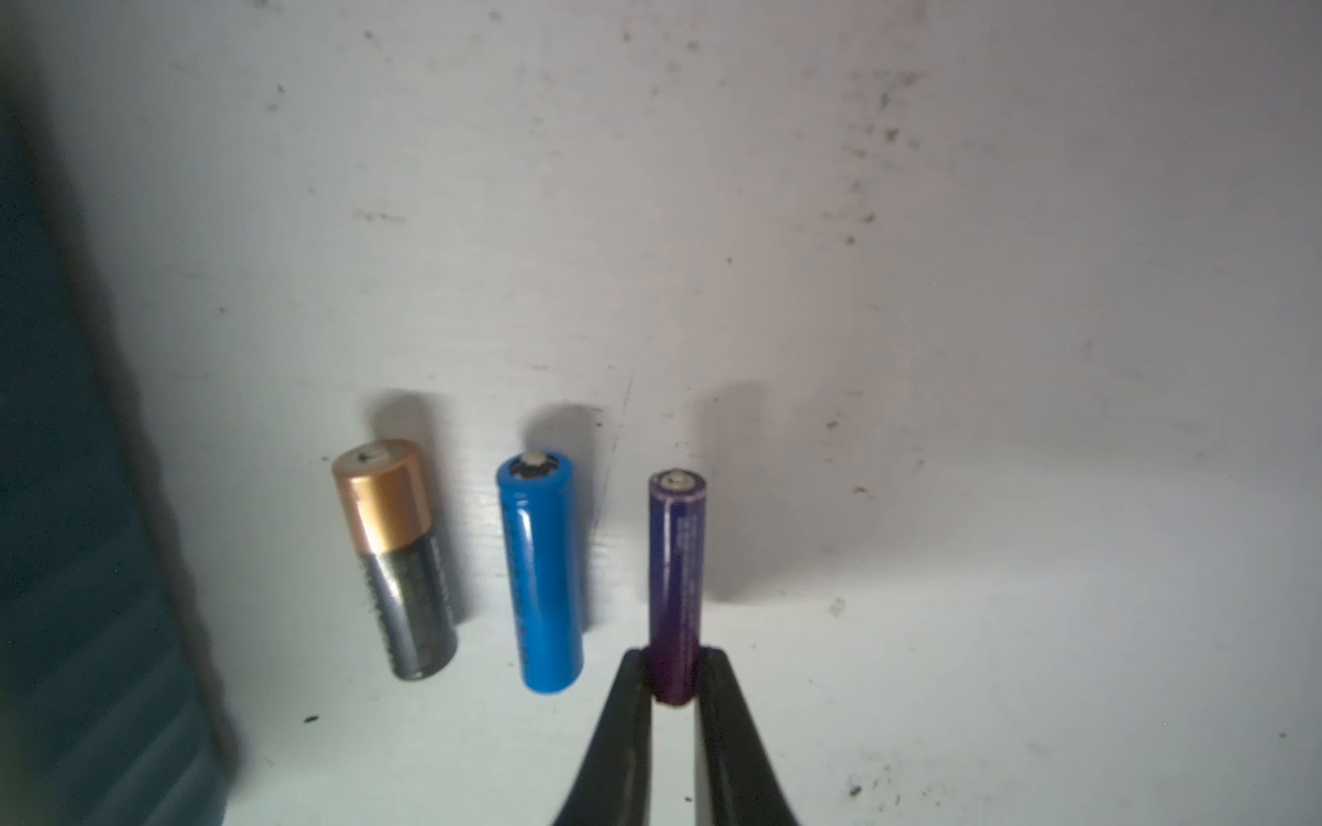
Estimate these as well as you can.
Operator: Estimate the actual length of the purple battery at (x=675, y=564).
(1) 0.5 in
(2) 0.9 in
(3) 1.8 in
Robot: 3
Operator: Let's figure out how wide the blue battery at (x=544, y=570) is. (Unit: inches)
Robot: 0.5 in.
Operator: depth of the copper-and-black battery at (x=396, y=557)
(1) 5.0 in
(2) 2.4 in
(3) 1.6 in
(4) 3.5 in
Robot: 4
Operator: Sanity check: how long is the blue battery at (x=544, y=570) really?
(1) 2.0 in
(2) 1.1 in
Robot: 1
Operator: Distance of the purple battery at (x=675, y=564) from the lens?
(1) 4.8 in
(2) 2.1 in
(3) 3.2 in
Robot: 3
